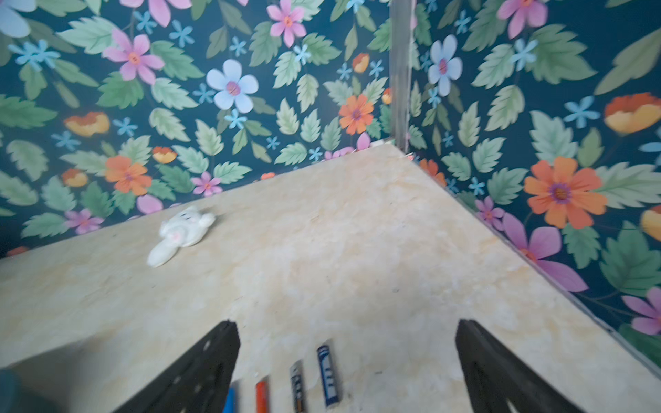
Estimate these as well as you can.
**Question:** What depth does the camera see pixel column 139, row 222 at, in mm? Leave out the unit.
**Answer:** 494

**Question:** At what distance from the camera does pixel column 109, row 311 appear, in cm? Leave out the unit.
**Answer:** 33.1

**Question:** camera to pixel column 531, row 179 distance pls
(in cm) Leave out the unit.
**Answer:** 31.9

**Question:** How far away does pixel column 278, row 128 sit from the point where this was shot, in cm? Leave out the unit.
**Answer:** 53.3

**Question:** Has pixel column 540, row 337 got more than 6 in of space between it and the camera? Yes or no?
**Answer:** Yes

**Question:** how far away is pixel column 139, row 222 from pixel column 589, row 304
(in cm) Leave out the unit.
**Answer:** 76.9

